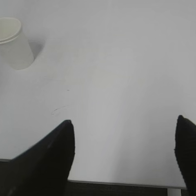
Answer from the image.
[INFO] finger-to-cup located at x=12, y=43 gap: 363 millimetres
